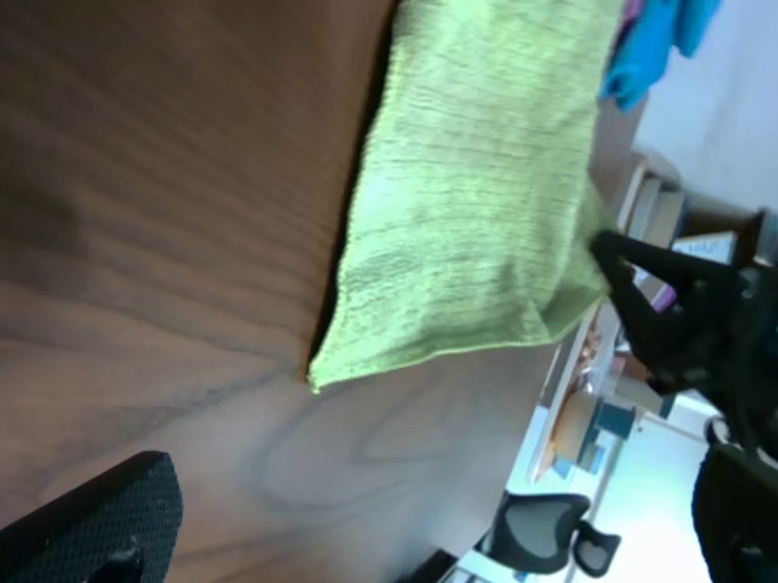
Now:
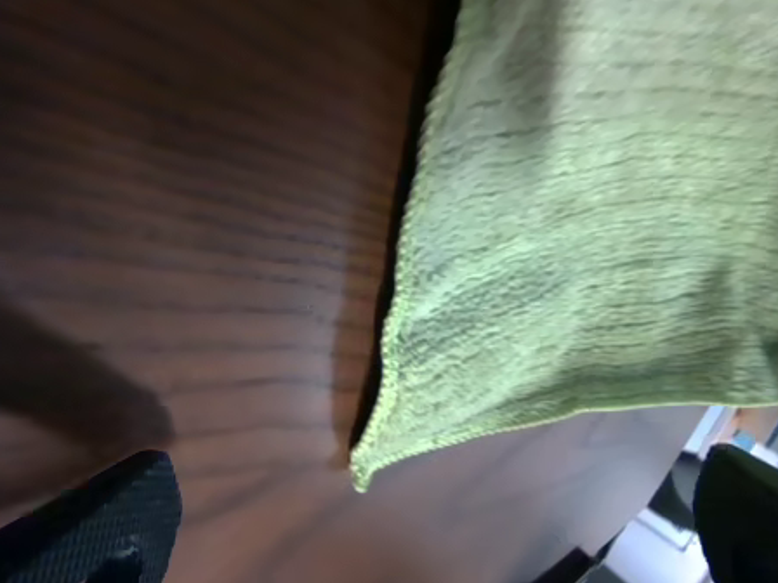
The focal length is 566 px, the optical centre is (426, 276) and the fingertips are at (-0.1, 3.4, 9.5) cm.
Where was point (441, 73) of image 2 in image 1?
[371, 124]
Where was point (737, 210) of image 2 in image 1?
[514, 226]
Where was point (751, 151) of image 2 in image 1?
[517, 189]
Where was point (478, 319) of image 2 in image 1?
[381, 275]
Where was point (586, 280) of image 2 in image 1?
[432, 267]
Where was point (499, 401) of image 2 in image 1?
[387, 348]
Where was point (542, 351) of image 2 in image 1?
[410, 313]
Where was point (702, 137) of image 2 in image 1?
[490, 180]
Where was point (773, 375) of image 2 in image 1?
[545, 326]
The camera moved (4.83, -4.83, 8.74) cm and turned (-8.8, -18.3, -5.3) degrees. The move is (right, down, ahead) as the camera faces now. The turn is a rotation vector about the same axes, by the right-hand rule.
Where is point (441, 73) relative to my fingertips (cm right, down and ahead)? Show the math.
In image 1: (371, 124)
Lens distortion: small
With the camera's turn undone = (371, 124) rotated by (8.8, 18.3, 5.3) degrees = (576, 24)
Parallax in x = 576 - 441 = 135 px
Pixels from centre = 576 - 426 = 150 px
Depth = (focal length * move right - pixels from centre * move ahead) / parallax = (566 * 4.83 - 150 * 8.74) / 135 = (2733.78 - 1311) / 135 = 1422.78 / 135 = 10.5 cm
Right of the camera = (x - centre x) * depth / focal length = (441 - 426) * 10.5 / 566 = 0.3 cm
Down from the camera = (y - centre y) * depth / focal length = (73 - 276) * 10.5 / 566 = -3.8 cm
Offset = (right, down, depth) - fingertips = (0.3, -3.8, 10.5) - (-0.1, 3.4, 9.5) = (0.4, -7.2, 1.0) cm
Between the fingers? no
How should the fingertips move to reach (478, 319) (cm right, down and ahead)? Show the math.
In image 1: (381, 275)
Lens distortion: small
With the camera's turn undone = (381, 275) rotated by (8.8, 18.3, 5.3) degrees = (570, 190)
Parallax in y = 190 - 319 = -129 px
Pixels from centre = 190 - 276 = -86 px
Depth = (focal length * move down - pixels from centre * move ahead) / parallax = (566 * (-4.83) - (-86) * 8.74) / (-129) = (-2733.78 - (-751.64)) / (-129) = -1982.14 / (-129) = 15.4 cm
Right of the camera = (x - centre x) * depth / focal length = (478 - 426) * 15.4 / 566 = 1.4 cm
Down from the camera = (y - centre y) * depth / focal length = (319 - 276) * 15.4 / 566 = 1.2 cm
Offset = (right, down, depth) - fingertips = (1.4, 1.2, 15.4) - (-0.1, 3.4, 9.5) = (1.5, -2.2, 5.9) cm
Between the fingers? no
